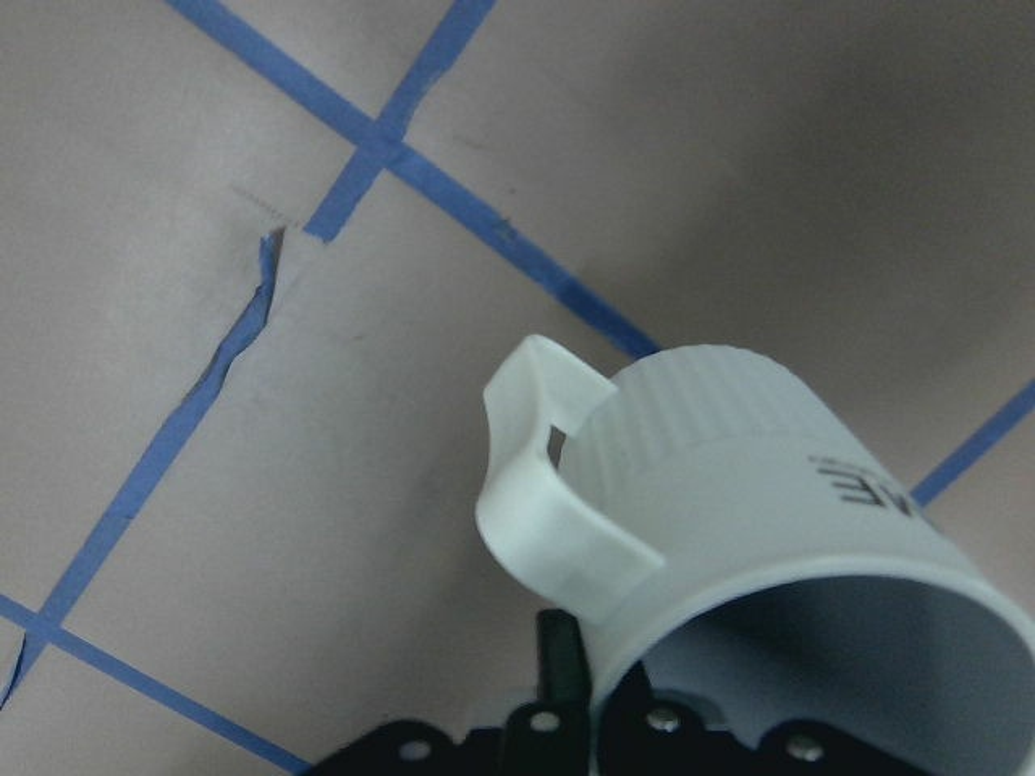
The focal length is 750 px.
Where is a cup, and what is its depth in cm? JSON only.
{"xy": [723, 540], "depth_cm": 12.0}
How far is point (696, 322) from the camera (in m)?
0.294
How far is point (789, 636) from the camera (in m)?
0.182
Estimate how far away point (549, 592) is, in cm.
13.0
